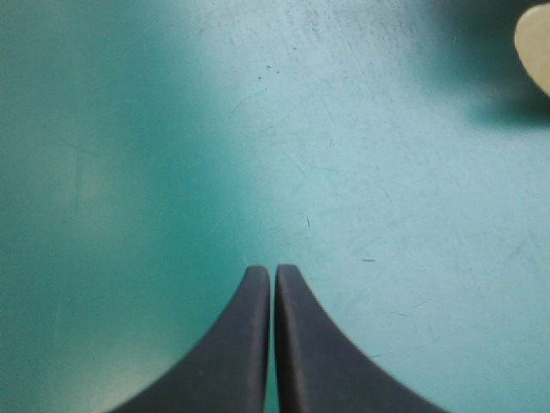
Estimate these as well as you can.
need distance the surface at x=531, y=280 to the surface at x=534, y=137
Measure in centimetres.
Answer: About 10.9 centimeters.
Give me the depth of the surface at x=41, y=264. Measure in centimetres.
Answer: About 33.3 centimeters.
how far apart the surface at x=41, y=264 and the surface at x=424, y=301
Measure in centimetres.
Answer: About 28.5 centimeters.
